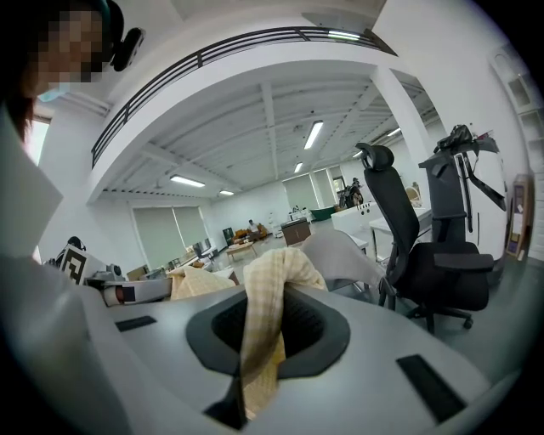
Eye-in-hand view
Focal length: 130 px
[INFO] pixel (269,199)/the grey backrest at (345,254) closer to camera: the grey backrest at (345,254)
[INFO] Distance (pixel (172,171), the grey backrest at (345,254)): 3.14m
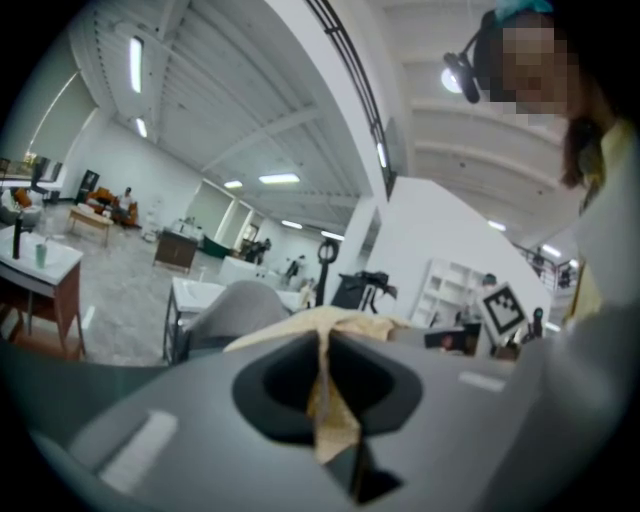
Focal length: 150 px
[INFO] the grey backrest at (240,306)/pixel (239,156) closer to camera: the grey backrest at (240,306)
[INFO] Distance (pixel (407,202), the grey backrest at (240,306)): 3.52m
